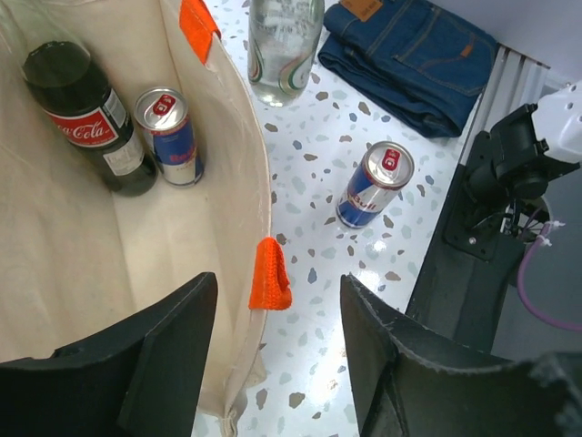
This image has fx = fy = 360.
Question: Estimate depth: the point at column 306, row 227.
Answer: about 18.3 in

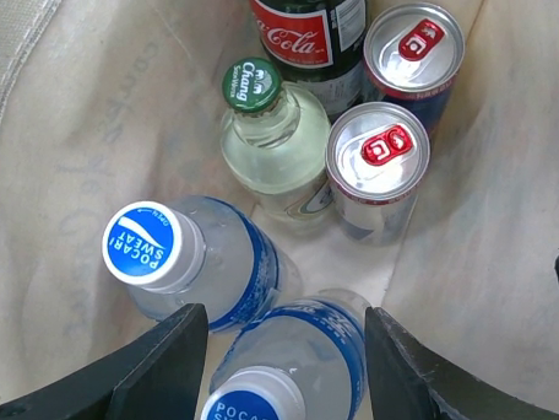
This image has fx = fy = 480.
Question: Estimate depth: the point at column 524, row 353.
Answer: about 7.1 in

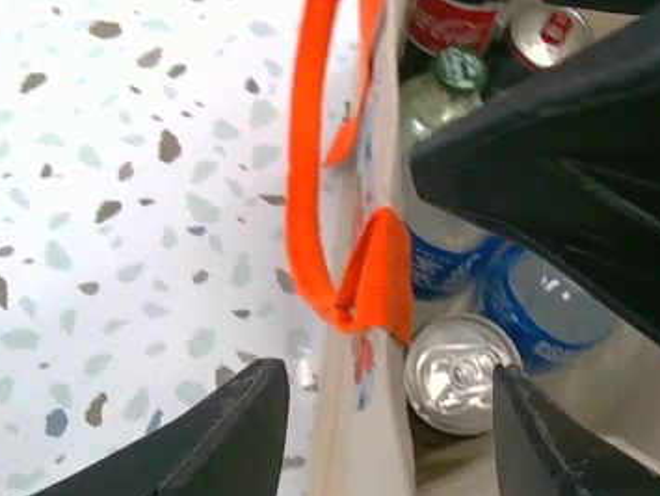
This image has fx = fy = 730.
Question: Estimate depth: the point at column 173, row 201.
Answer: about 19.4 in

